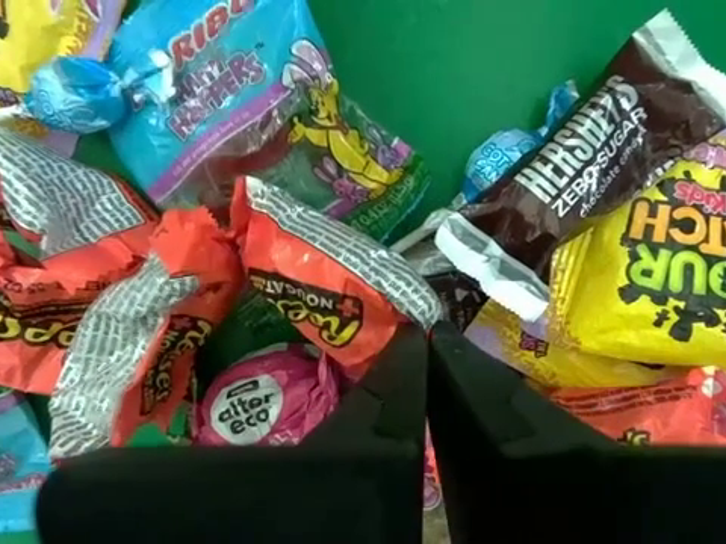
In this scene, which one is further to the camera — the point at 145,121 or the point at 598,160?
the point at 145,121

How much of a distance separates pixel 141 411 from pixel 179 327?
22 millimetres

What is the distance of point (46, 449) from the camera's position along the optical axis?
0.492 ft

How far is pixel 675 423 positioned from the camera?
4.47 inches

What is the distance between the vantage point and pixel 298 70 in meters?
0.122

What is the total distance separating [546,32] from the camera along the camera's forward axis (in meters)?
0.134

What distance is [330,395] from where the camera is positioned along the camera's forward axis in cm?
12.9

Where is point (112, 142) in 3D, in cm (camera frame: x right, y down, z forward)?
(-7.1, -3.7, 14.1)

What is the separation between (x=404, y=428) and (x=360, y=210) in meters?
0.078

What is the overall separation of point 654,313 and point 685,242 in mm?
19

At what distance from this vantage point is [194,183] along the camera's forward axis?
0.136 metres

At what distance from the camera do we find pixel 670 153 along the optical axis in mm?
112

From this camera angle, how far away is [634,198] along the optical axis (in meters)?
0.118

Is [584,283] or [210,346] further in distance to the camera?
[210,346]

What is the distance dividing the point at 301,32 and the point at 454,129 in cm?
4.8

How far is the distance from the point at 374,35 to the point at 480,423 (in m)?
0.113

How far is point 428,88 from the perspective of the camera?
13.8cm

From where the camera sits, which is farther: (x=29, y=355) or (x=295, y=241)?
(x=29, y=355)

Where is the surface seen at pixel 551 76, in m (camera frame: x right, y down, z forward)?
(0.052, -0.054, 0.135)

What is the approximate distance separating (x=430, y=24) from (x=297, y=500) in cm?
13.4

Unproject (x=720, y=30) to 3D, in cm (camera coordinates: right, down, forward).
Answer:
(9.7, -6.5, 12.9)
